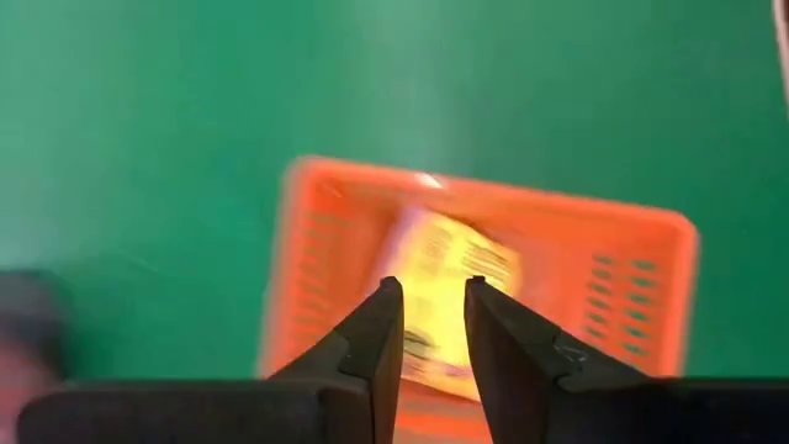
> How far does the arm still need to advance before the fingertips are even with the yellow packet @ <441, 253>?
About 7.6 centimetres.
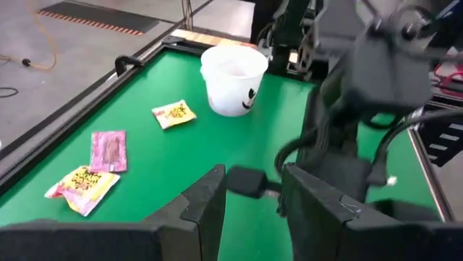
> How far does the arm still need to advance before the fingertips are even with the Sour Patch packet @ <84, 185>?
About 23.1 centimetres.
